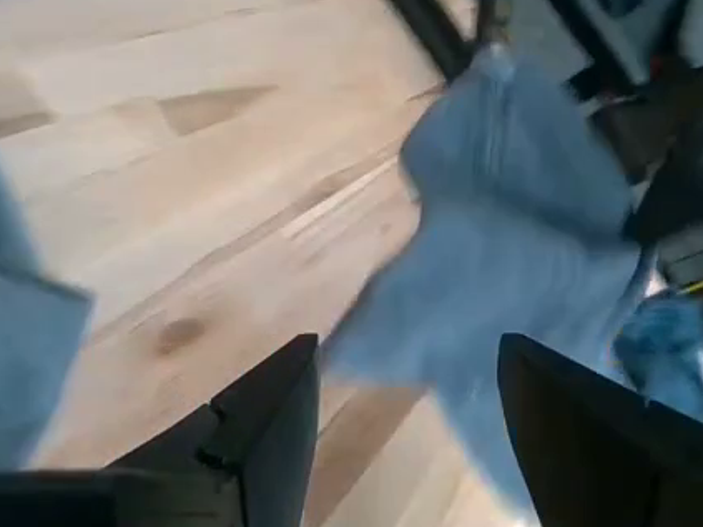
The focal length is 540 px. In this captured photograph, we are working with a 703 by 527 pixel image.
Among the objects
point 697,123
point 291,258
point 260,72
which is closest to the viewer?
point 697,123

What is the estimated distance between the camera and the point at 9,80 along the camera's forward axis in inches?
13.12

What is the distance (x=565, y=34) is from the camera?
3.017 ft

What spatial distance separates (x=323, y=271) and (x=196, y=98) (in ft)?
0.535

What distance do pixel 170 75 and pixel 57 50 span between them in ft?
0.247

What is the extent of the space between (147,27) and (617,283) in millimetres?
377

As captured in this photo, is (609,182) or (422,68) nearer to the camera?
(609,182)

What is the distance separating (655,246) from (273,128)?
321mm

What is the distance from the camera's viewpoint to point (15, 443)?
25.9 cm

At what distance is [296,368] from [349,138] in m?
0.431

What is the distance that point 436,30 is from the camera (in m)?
0.634

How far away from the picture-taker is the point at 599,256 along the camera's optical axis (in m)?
0.200

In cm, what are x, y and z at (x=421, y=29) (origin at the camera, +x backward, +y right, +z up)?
(-63.2, 8.3, 27.7)

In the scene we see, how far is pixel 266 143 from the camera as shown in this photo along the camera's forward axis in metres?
0.436

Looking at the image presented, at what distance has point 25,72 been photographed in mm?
341

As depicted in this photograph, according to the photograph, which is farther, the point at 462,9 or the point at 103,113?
the point at 462,9

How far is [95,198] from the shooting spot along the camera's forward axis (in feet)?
1.109

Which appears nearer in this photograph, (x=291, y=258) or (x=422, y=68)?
(x=291, y=258)

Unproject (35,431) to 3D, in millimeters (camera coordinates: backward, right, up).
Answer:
(-262, -152, -81)

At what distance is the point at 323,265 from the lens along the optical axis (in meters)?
0.426

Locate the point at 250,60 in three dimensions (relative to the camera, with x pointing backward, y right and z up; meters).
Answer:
(-0.460, -0.086, 0.173)

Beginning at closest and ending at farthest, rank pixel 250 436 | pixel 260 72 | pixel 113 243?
pixel 250 436 → pixel 113 243 → pixel 260 72
